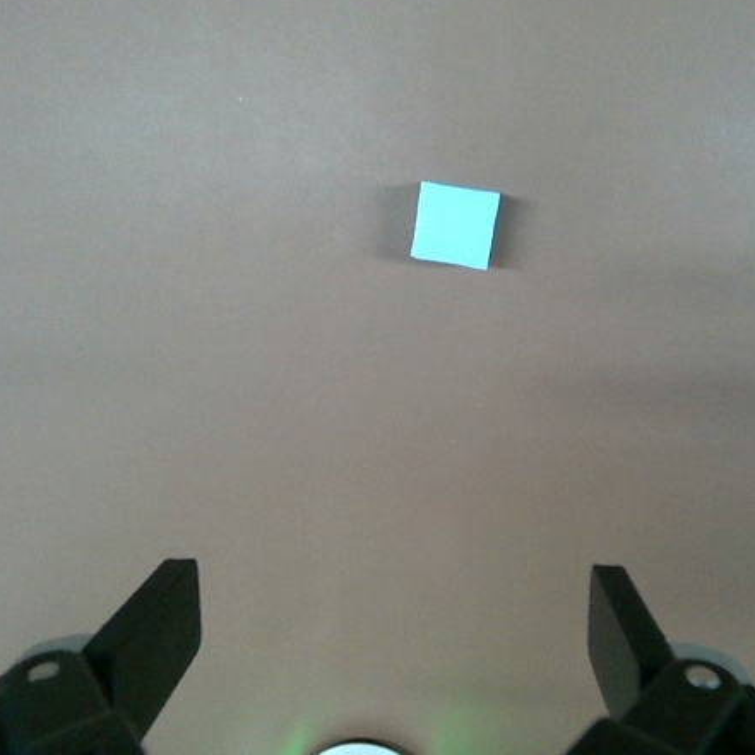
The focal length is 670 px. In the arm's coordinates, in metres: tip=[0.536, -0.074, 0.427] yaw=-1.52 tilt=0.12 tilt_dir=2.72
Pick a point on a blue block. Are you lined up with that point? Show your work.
Blue block: pixel (456, 216)
Spot straight below the gripper: (452, 327)
Offset right in the image ~ 0.007 m
Offset up in the image ~ 0.095 m
Image right, in the arm's axes = (cos(yaw), sin(yaw)) = (cos(-1.52), sin(-1.52)) = (0.051, -0.999)
Image up, in the arm's axes = (-sin(yaw), cos(yaw)) = (0.999, 0.051)
Move = offset right * image right + offset up * image up = 0.007 * (0.051, -0.999) + 0.095 * (0.999, 0.051) = (0.095, -0.002) m
Goal = tip + move = (0.536, -0.074) + (0.095, -0.002) = (0.631, -0.076) m
Distance to move = sqrt(0.095**2 + (-0.002)**2) = 0.095 m
Lined up (within 0.02 m)? 0.095 >= 0.02, so no
